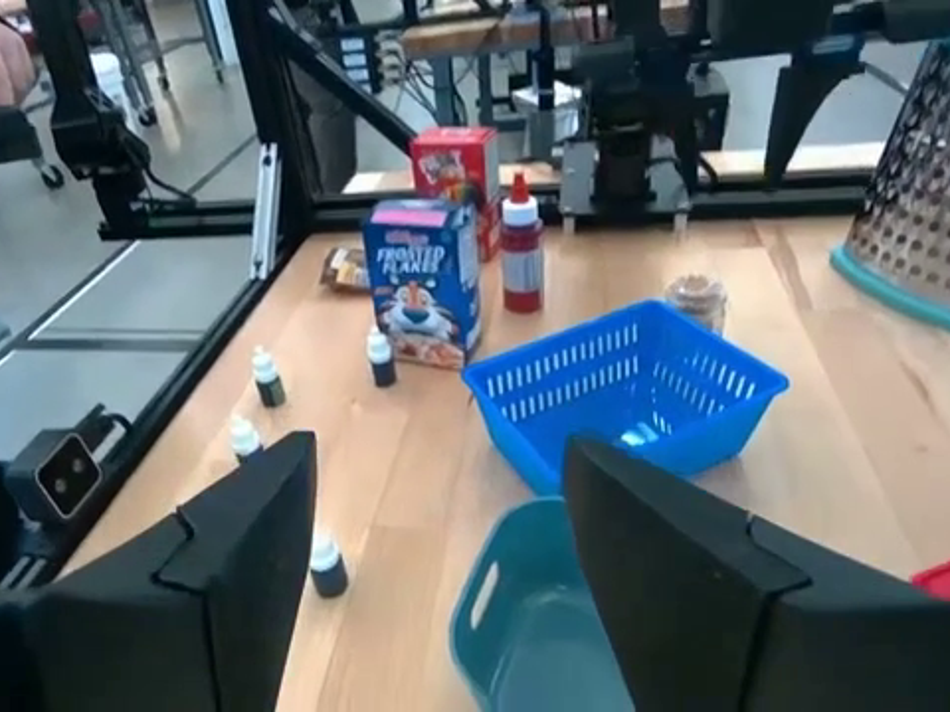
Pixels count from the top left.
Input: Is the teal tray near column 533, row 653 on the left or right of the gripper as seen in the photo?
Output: Right.
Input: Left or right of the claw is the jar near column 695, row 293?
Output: Right.
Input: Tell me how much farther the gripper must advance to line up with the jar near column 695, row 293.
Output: 33.0 cm.
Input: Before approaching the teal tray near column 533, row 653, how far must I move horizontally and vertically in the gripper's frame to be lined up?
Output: Right: 5.9 cm, down: 18.6 cm.
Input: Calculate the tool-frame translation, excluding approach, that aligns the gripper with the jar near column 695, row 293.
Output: Right: 20.0 cm, down: 6.0 cm.
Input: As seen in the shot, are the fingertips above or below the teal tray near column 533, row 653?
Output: Above.
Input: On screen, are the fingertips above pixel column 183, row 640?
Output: Yes.
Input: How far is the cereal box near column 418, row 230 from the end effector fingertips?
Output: 35.3 cm.
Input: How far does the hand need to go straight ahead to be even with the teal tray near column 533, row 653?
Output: 14.0 cm.
